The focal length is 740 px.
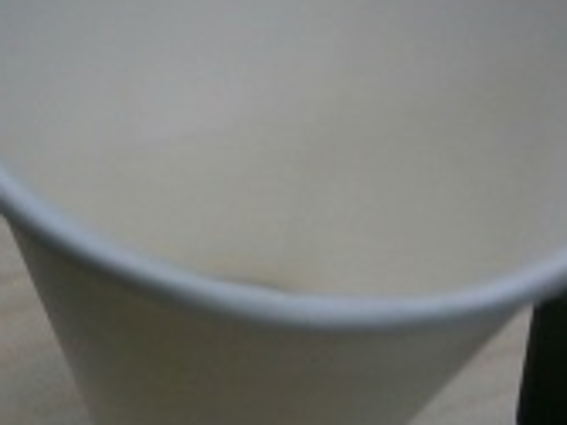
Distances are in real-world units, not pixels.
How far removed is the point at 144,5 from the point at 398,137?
4.4 centimetres

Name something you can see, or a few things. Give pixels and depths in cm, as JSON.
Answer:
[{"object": "cup", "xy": [314, 192], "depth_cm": 13.7}]

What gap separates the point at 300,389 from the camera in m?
0.061

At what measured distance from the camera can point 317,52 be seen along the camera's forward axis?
0.120 metres

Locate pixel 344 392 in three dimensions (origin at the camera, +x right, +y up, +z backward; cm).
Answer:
(0.6, -1.7, -7.2)

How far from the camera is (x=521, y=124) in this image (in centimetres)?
10.0

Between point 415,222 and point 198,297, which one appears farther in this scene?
point 415,222

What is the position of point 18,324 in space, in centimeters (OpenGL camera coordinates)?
(-5.8, -2.4, -15.4)

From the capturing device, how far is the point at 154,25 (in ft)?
0.359

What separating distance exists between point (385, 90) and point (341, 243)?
3.3cm

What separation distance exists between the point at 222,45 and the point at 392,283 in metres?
0.049

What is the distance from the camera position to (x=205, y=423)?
6.8cm

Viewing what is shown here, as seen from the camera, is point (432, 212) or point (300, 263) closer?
point (432, 212)

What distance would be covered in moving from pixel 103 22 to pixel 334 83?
0.127ft

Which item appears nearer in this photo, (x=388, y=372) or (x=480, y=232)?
(x=388, y=372)

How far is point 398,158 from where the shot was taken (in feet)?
0.397

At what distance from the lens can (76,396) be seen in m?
0.145

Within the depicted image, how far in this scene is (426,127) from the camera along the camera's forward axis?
0.115 m
